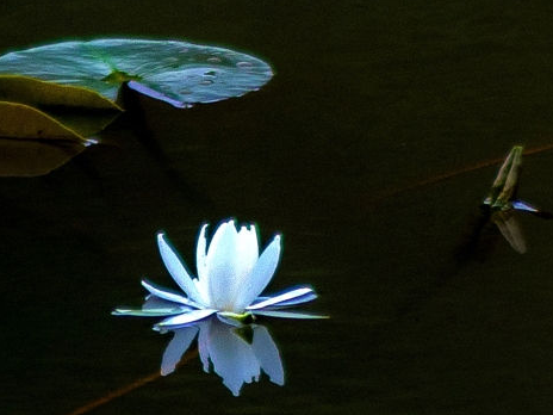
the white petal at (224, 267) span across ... 21 mm
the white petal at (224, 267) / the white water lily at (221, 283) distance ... 12 mm
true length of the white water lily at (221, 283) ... 113 mm
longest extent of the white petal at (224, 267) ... 51 mm
